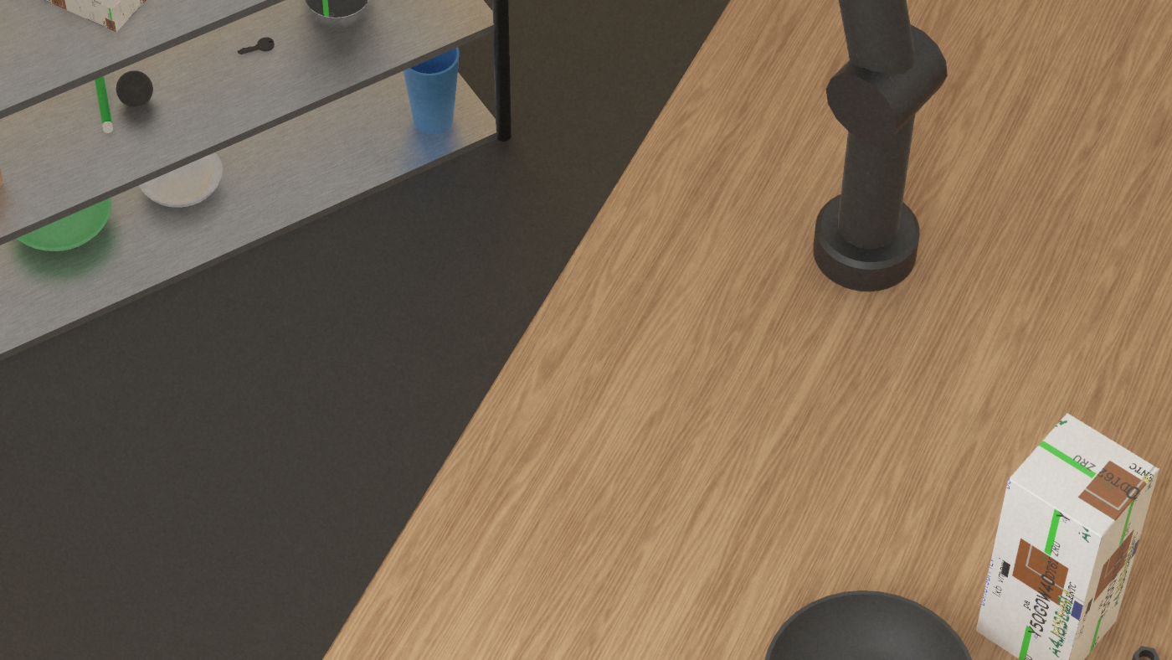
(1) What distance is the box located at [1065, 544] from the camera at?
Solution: 6.2 ft or so.
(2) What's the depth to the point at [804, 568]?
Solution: Depth: 6.7 ft.
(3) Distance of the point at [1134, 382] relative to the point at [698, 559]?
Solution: Around 1.2 ft.
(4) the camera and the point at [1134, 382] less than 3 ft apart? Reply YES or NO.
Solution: NO.
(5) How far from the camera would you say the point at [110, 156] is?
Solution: 10.0 ft from the camera.
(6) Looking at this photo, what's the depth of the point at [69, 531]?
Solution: About 9.8 ft.
